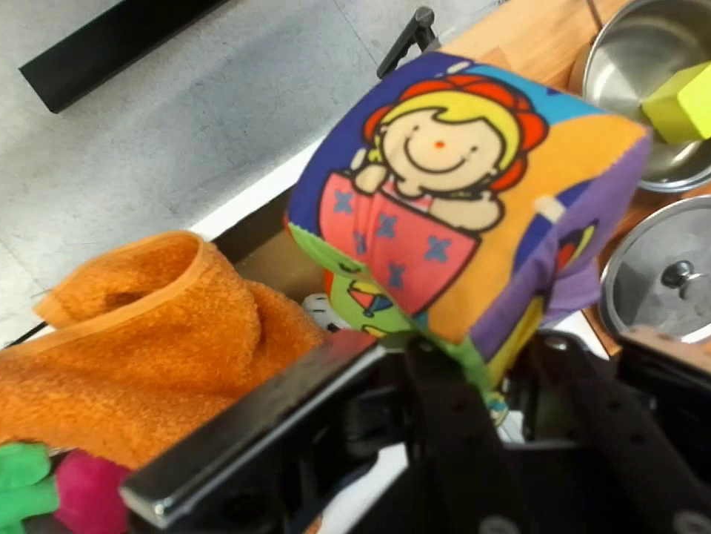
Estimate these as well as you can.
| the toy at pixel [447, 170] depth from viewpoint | 0.123 m. |
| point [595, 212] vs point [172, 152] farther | Point [172, 152]. |
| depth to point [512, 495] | 0.075 m. |
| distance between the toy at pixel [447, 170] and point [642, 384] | 0.063 m. |
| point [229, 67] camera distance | 1.109 m. |
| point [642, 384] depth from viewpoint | 0.115 m. |
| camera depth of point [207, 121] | 1.117 m. |
